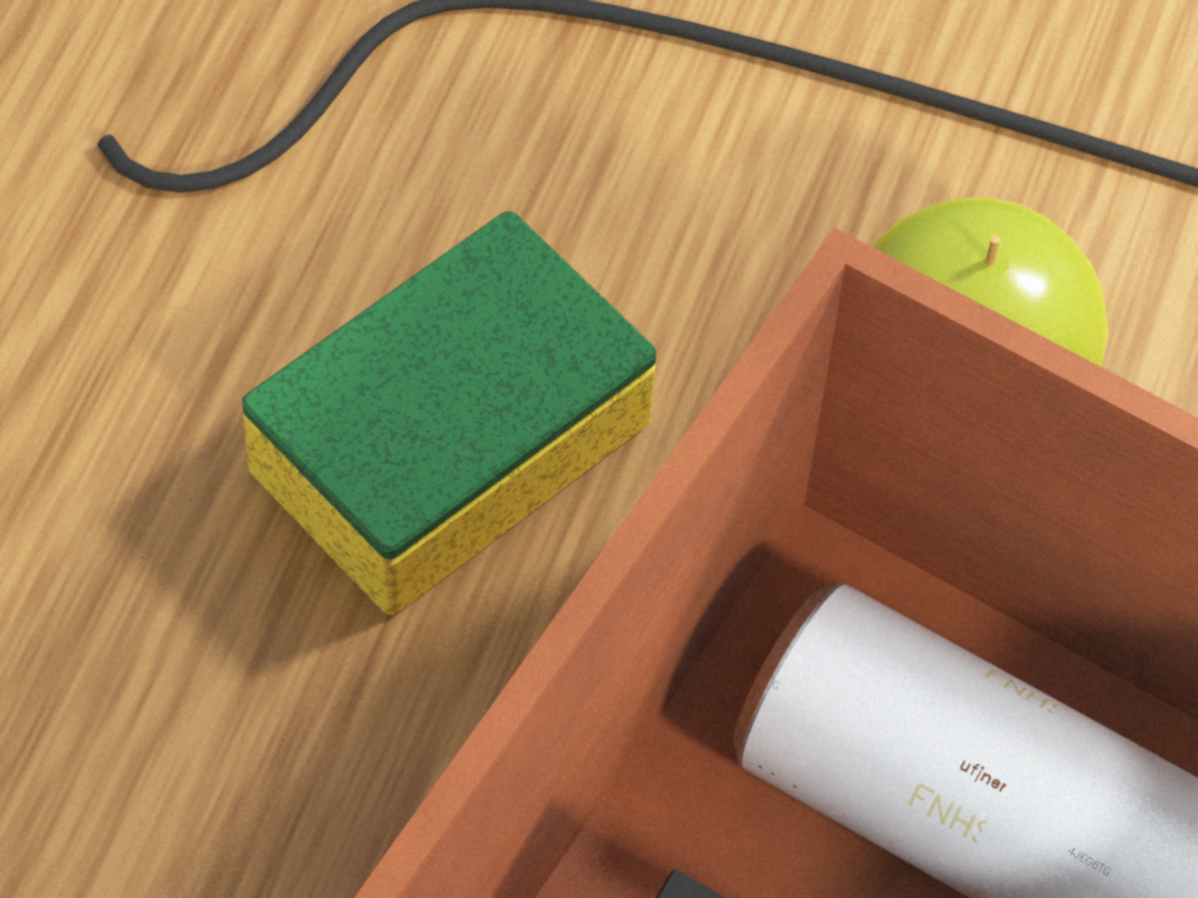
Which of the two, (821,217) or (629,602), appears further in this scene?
(821,217)

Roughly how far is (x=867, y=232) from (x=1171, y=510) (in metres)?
0.176

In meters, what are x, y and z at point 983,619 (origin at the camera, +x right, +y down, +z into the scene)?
(0.101, 0.045, 0.927)

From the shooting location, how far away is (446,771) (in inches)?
30.34

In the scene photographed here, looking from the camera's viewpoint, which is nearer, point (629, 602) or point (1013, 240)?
point (629, 602)

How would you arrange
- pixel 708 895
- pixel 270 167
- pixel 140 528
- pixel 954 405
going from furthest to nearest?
1. pixel 270 167
2. pixel 140 528
3. pixel 954 405
4. pixel 708 895

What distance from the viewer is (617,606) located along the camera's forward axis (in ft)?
2.643

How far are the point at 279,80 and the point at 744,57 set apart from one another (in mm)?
134

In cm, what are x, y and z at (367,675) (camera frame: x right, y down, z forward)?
(-6.0, 5.9, 91.6)

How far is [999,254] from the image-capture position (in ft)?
2.990

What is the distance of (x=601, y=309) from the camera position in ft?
3.056

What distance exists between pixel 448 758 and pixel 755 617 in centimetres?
8.9

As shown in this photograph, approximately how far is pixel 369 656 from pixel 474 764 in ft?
0.496

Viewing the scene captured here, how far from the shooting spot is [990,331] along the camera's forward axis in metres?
0.834

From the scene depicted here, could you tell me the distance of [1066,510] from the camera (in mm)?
871

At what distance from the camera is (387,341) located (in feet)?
3.032

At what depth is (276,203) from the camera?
3.248ft

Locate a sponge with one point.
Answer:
(449, 410)
